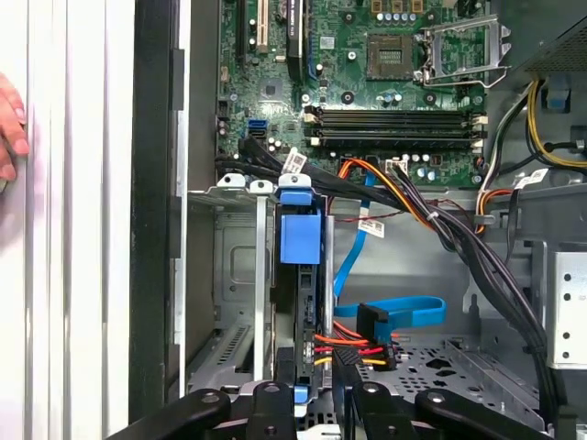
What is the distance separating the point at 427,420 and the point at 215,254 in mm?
270

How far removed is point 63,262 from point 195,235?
0.18 meters

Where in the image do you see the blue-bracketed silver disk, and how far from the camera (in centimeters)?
(300, 274), 20.1 centimeters

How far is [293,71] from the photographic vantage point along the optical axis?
295 mm

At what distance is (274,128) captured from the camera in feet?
1.10

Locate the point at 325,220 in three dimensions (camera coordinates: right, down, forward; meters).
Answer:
(0.019, -0.003, 0.207)

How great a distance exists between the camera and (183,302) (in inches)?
7.44

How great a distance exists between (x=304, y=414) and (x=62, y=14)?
43.3 centimetres

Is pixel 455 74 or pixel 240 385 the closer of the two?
pixel 240 385

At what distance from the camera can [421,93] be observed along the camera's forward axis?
13.14 inches

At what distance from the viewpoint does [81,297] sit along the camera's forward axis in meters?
0.36

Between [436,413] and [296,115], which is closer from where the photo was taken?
[436,413]

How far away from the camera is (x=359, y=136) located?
326mm

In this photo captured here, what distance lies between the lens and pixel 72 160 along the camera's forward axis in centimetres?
36.5

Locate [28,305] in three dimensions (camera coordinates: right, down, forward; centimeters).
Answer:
(-26.8, 8.2, 36.6)

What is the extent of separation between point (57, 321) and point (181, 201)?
275mm

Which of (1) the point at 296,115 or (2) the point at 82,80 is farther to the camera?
(2) the point at 82,80

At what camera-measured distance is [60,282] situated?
14.34 inches

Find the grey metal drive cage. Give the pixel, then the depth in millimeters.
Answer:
(234, 274), 348 millimeters
